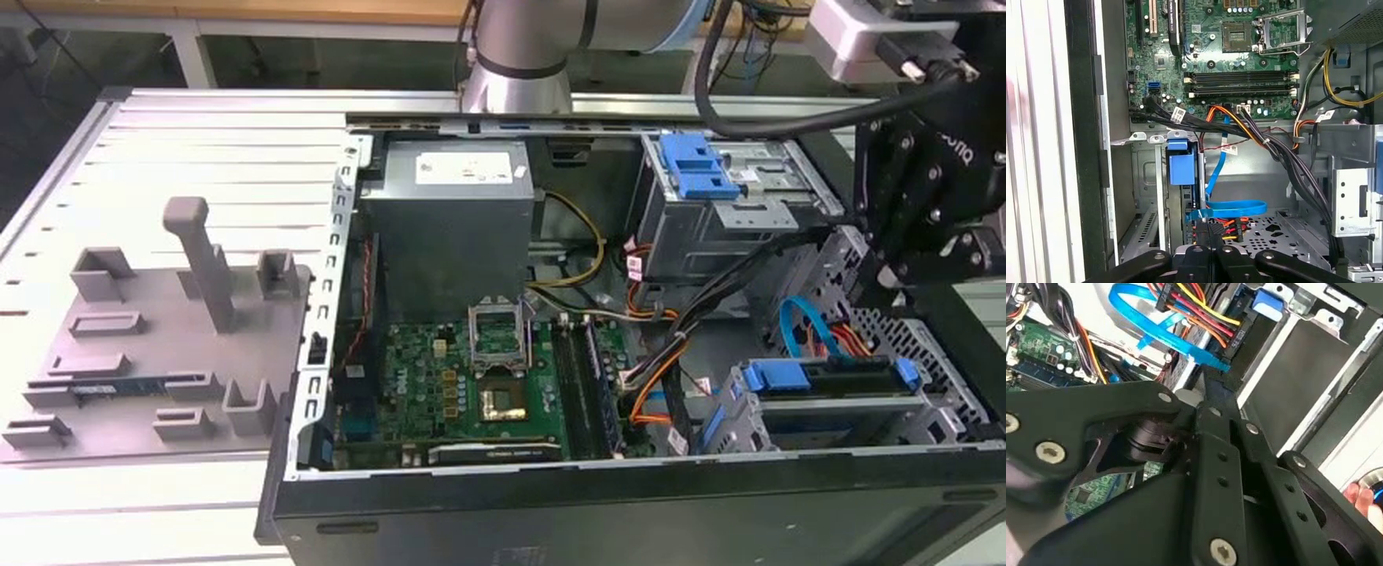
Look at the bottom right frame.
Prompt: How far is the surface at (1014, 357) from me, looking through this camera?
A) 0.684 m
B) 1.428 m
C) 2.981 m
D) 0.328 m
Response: D

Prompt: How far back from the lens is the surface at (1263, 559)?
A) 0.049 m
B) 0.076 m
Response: B

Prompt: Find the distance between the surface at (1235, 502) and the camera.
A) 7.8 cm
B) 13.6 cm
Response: A

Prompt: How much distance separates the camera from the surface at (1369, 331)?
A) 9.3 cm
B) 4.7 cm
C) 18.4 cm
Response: C

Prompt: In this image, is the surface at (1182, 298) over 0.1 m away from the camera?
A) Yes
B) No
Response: A

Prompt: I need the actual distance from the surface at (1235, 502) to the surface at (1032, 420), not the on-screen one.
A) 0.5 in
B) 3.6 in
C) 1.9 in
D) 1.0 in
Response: C

